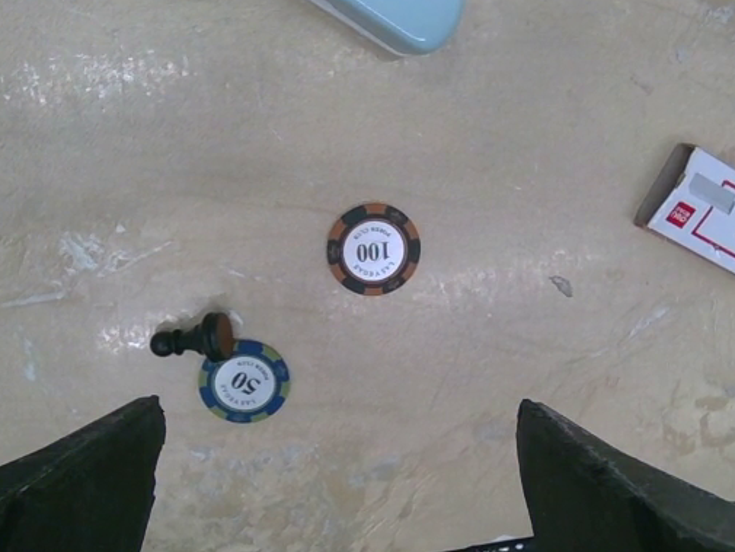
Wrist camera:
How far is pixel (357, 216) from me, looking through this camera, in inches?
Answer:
Around 10.3 in.
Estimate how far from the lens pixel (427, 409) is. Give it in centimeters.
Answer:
That's 29.6 cm.
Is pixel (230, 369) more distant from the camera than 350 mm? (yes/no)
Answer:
no
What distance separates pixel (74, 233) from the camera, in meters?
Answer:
Pixel (74, 233) sits about 0.250 m away.
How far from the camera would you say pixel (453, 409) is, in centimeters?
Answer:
That's 29.8 cm.
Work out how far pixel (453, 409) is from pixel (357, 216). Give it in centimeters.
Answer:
Around 10.6 cm, point to point.
